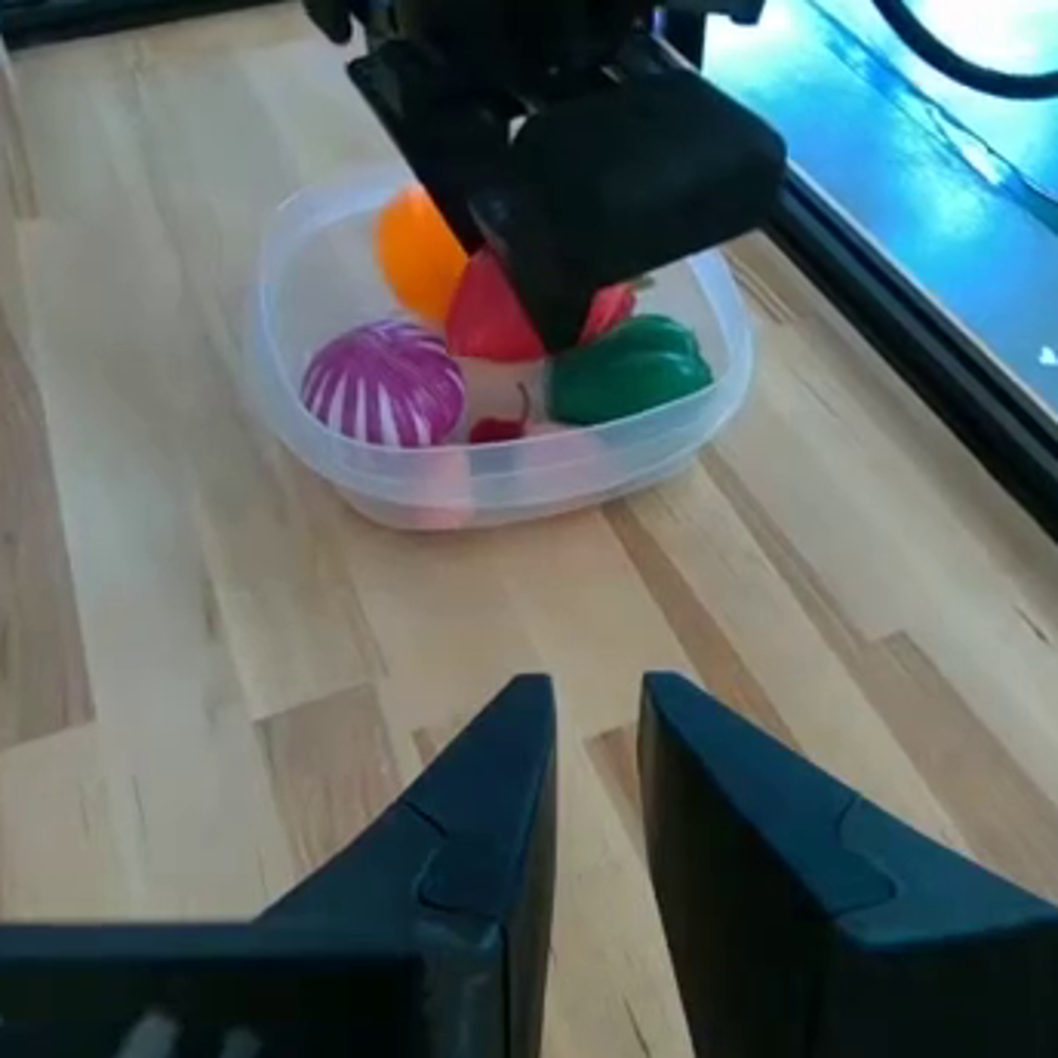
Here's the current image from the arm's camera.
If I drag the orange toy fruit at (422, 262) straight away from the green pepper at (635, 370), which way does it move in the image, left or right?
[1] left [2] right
1
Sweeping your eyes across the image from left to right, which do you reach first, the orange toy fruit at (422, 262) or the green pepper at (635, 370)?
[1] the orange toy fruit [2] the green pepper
1
